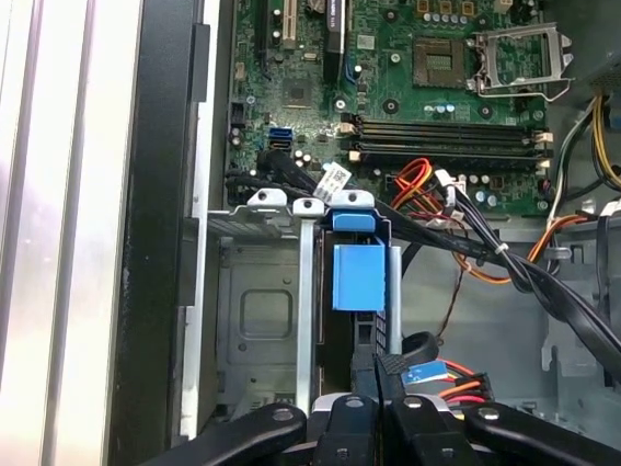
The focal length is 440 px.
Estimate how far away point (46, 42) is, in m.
0.331
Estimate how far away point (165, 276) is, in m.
0.151
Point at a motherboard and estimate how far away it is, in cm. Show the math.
Location: (364, 43)
Opposite edges: (231, 77), (522, 77)
Size in pixels = 522 − 231 = 291 px
Real size ≈ 22.5 cm
Depth = focal length × real size ÷ size in pixels = 440 × 22.5 ÷ 291 = 34.0 cm
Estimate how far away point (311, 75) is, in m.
0.328
